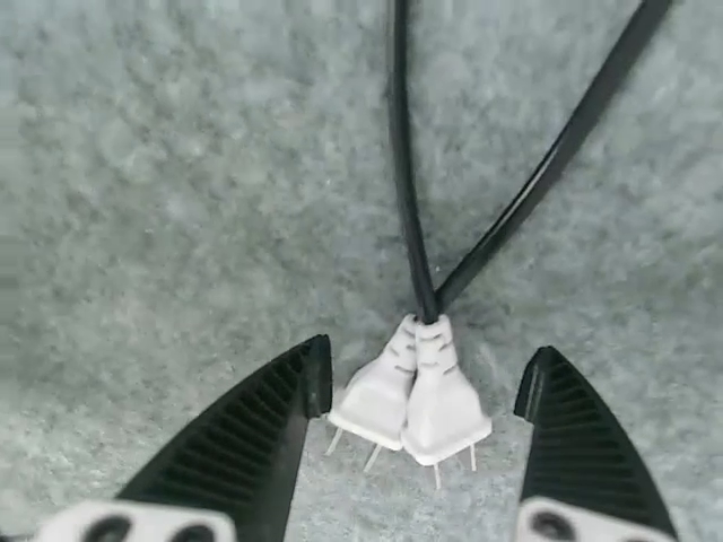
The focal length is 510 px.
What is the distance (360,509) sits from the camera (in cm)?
18.5

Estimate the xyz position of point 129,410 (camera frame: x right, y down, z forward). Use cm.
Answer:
(-8.6, 4.9, 18.2)

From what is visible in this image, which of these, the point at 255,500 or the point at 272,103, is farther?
the point at 272,103

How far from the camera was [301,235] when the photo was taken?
142mm

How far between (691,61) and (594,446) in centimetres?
8.4

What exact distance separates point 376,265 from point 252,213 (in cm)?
3.7

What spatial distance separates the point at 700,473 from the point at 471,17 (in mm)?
147

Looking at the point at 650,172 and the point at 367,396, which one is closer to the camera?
the point at 650,172

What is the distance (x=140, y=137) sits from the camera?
137 mm

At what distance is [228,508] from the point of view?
0.266 ft

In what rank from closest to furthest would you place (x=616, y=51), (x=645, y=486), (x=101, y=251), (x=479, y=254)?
(x=645, y=486) → (x=616, y=51) → (x=479, y=254) → (x=101, y=251)

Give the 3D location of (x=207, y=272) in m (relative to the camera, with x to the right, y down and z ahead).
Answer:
(-0.049, 0.000, 0.152)

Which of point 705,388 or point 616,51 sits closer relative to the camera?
point 616,51

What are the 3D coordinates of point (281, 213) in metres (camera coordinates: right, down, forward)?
(-0.025, -0.016, 0.140)

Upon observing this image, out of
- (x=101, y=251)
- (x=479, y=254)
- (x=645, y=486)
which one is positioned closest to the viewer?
(x=645, y=486)

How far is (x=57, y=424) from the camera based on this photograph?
0.192 metres

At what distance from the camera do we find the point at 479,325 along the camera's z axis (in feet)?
0.475

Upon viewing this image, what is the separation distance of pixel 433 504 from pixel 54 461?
0.488 feet

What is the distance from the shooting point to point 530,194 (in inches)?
4.86

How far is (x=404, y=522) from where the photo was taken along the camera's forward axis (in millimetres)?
184

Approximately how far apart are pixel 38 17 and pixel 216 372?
0.363 ft

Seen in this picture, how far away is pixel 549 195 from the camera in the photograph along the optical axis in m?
0.127

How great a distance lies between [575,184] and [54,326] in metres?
0.167
